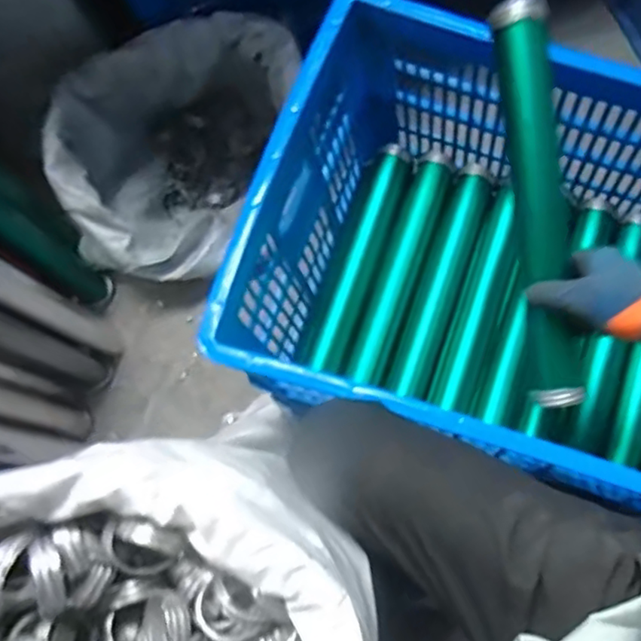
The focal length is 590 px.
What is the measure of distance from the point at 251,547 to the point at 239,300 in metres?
0.315

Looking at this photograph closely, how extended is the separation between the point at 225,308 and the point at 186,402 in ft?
1.365

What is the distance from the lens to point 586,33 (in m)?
1.157

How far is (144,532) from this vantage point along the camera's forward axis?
42.8cm

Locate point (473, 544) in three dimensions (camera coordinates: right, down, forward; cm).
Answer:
(12.7, 18.6, 45.5)

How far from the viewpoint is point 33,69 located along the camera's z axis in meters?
1.050

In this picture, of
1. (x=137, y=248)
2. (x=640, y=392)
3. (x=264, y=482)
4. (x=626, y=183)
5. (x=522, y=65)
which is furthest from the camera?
(x=137, y=248)

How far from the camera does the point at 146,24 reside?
1015 mm

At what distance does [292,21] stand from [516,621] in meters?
0.957

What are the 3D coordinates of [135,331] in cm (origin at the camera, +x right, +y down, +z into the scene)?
(-28.9, 3.1, 106.6)

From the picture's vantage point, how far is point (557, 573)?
43.4 centimetres

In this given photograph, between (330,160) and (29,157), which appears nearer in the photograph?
(330,160)

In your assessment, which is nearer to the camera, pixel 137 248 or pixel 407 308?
pixel 407 308

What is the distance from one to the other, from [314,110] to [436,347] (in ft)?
1.008

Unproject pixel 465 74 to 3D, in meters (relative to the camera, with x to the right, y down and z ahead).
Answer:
(0.180, -0.285, 0.736)

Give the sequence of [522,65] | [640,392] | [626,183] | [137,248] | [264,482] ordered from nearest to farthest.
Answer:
[264,482] < [522,65] < [640,392] < [626,183] < [137,248]

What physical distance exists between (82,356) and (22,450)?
17.1 cm

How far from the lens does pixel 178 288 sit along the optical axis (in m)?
1.060

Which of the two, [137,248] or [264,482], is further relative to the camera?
[137,248]

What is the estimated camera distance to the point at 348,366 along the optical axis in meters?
0.766

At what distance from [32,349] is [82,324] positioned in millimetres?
84

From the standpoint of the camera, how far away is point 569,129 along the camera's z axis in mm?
743

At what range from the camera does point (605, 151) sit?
0.740 metres
